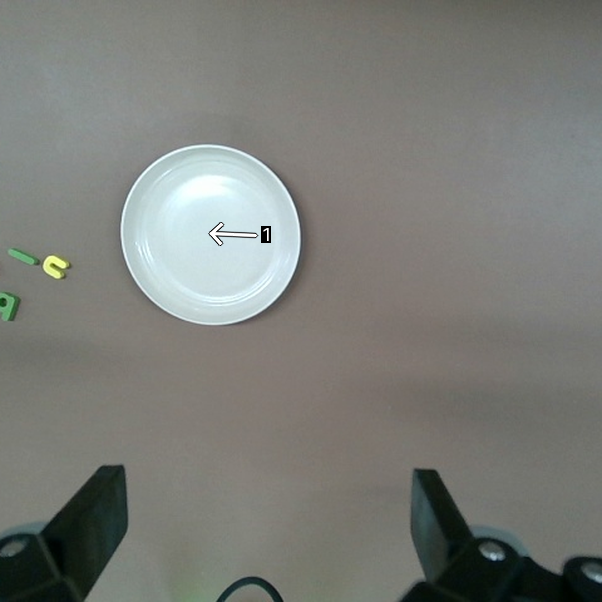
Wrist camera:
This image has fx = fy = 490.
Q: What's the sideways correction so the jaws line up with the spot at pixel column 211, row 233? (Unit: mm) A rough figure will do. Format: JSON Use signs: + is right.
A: {"right_mm": -93}
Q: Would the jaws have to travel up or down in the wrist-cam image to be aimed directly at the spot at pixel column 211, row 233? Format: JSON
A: {"result": "up"}
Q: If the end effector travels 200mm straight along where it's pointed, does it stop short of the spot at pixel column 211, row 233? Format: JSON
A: {"result": true}
